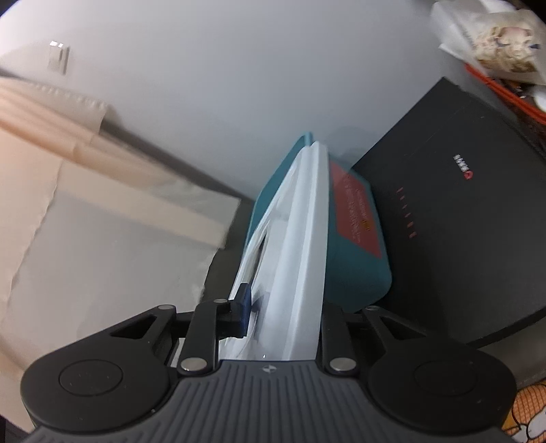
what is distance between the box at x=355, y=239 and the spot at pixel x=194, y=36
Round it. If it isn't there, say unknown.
44 centimetres
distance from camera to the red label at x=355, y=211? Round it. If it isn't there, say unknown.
33 centimetres
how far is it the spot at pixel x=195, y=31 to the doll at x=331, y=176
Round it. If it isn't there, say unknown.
unknown
